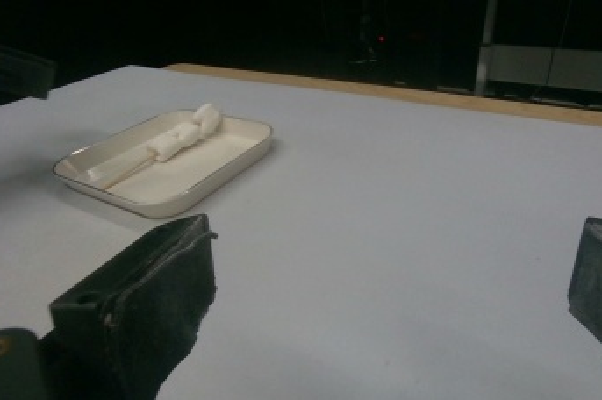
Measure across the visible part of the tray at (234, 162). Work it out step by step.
Real span: about 15.6 cm
Opposite edges: (96, 195), (261, 124)
Apparent span = sqrt((261 - 96)^2 + (195 - 124)^2) = 180 px
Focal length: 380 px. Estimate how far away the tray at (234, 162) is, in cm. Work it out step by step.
Depth = focal length * real span / apparent span = 380 * 15.6 / 180 = 32.9 cm
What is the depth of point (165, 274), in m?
0.068
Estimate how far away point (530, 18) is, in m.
1.506
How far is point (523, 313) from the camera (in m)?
0.201
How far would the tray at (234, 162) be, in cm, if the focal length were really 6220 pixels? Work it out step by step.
Depth = focal length * real span / apparent span = 6220 * 15.6 / 180 = 539.1 cm
